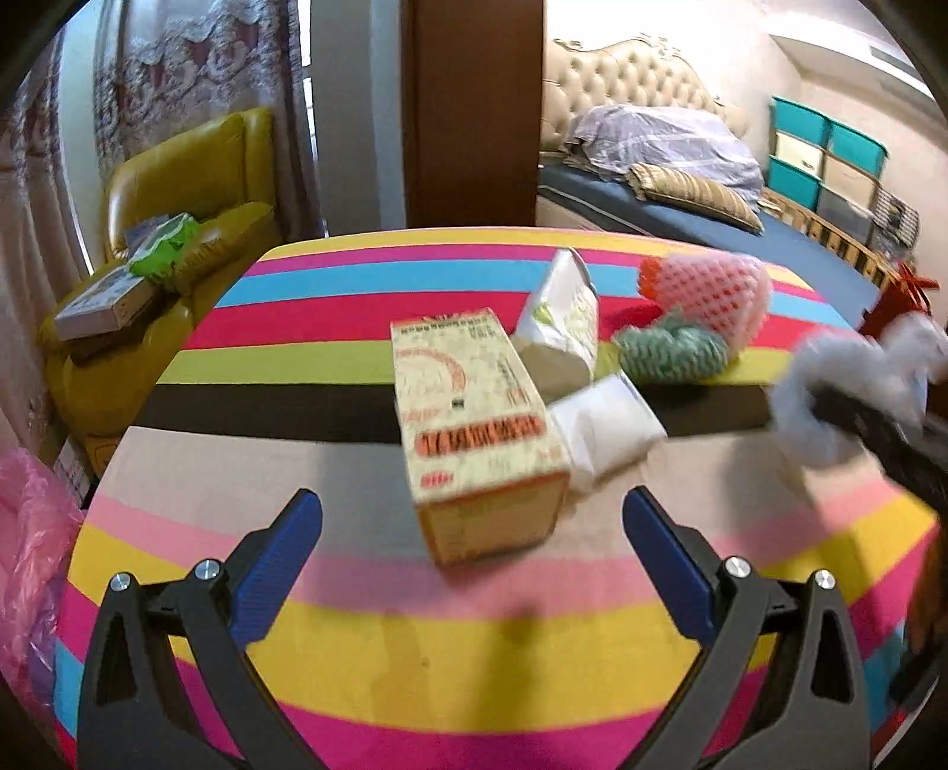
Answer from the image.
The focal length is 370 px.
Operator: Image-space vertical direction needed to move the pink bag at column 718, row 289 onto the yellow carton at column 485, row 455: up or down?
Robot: down
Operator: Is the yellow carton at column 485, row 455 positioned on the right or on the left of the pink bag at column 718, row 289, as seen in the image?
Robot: left
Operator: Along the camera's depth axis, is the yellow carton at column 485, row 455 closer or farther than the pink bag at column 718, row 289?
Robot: closer
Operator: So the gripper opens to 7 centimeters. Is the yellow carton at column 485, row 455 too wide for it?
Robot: no
